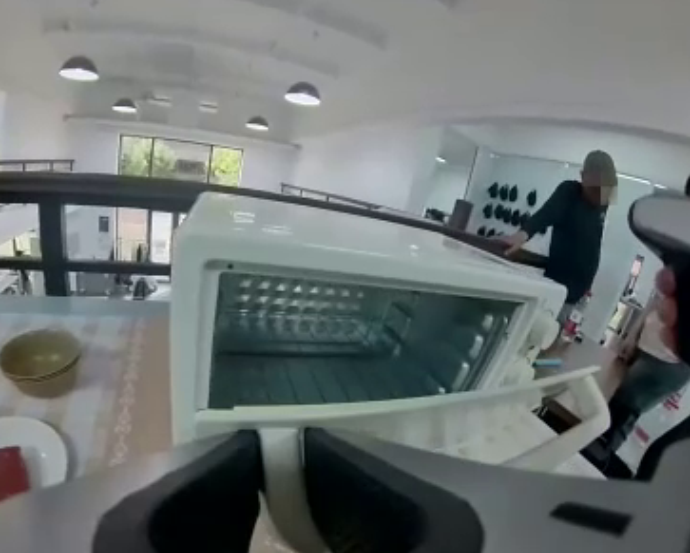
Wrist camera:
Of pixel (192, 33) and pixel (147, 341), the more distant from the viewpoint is pixel (192, 33).
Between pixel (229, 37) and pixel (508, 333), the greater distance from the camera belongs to pixel (229, 37).
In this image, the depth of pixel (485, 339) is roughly 34.3 centimetres.
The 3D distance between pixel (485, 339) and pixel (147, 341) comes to 51.5 centimetres.
